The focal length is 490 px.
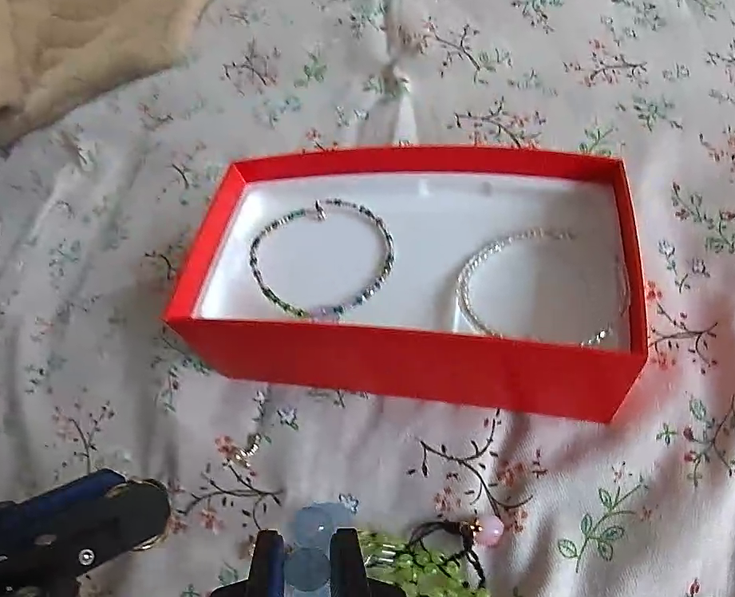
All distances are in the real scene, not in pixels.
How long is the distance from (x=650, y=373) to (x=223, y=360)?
19.0 centimetres

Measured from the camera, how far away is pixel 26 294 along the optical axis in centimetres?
35.4

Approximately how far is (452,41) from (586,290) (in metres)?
0.234

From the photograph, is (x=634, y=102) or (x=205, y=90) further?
(x=205, y=90)

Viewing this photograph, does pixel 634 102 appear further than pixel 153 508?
Yes

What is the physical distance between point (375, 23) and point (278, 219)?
0.218 m

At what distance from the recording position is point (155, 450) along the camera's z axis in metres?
0.218

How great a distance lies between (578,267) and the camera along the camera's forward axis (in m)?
0.176

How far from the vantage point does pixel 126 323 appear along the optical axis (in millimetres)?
274

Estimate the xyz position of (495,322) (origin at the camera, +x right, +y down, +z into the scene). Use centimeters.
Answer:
(4.7, 0.7, 17.6)

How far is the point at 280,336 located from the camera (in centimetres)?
18.0

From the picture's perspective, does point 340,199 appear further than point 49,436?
No

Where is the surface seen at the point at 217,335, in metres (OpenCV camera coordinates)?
(-0.060, 0.014, 0.192)

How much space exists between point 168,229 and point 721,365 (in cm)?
32.0

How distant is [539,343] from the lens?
0.145 m

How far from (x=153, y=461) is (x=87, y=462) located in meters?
0.051

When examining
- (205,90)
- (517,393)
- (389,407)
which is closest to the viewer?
(517,393)

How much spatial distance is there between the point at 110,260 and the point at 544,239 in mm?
279

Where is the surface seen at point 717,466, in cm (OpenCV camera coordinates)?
(14.2, 5.5, 15.3)

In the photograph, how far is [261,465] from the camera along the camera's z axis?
0.671ft

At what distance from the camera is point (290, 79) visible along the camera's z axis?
365mm

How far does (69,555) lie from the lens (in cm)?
10.4

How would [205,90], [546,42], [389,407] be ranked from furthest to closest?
[205,90] → [546,42] → [389,407]
